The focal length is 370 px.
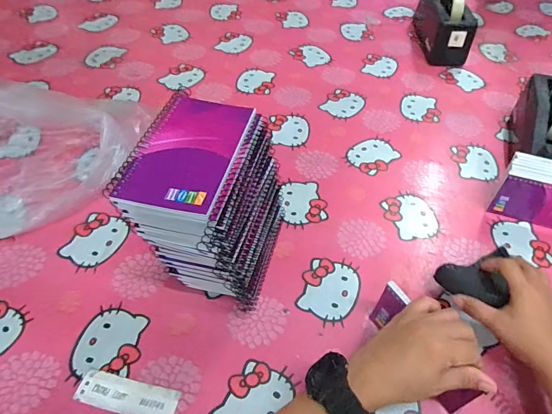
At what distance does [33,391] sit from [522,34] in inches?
43.64

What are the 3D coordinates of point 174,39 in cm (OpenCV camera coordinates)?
(-21.3, -36.6, 84.6)

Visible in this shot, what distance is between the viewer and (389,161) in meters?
0.584

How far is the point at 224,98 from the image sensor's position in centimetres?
69.0

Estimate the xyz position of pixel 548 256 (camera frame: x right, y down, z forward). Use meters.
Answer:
(0.375, 0.067, 0.458)

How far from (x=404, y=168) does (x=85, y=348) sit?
49.0cm

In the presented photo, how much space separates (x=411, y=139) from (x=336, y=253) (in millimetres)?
264

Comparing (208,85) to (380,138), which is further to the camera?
(208,85)

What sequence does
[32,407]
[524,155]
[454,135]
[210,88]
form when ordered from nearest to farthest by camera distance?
1. [32,407]
2. [524,155]
3. [454,135]
4. [210,88]

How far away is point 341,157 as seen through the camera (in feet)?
1.959

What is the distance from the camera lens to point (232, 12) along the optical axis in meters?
0.905

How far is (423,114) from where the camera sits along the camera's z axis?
648 mm

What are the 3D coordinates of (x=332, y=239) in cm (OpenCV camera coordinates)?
(8.1, 4.6, 50.6)

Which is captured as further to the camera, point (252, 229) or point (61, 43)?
point (61, 43)

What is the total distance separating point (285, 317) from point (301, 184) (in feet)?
0.687

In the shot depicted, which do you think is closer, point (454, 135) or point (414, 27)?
point (454, 135)

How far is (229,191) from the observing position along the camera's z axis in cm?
32.2

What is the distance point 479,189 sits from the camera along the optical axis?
53.7 centimetres

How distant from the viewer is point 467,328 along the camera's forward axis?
1.036 ft

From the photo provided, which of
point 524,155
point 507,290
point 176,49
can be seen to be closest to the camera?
point 507,290

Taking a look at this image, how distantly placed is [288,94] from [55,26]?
55.5cm

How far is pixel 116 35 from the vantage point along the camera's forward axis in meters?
0.856

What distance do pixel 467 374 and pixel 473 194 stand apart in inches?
12.55
